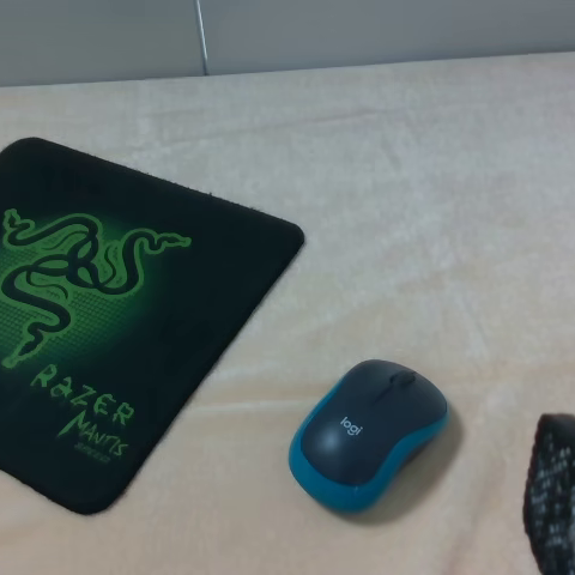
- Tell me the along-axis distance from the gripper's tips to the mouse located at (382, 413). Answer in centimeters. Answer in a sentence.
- Along where the gripper points, the separation between its tips and the mouse located at (382, 413) is 22.3 cm.
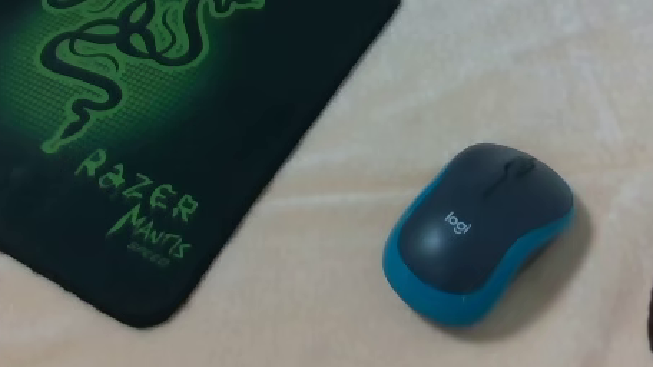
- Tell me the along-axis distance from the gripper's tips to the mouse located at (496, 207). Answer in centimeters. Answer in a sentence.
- Along where the gripper points, the separation between its tips and the mouse located at (496, 207) is 22.3 cm.
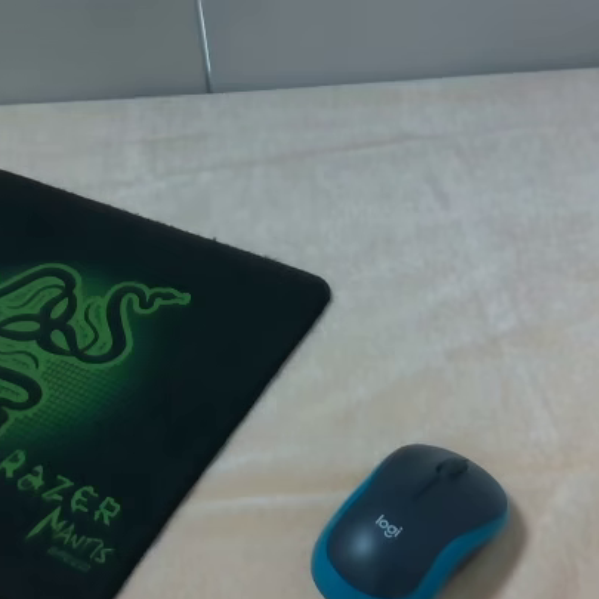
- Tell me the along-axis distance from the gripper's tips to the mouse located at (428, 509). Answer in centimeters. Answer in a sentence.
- Along where the gripper points, the separation between its tips and the mouse located at (428, 509) is 22.3 cm.
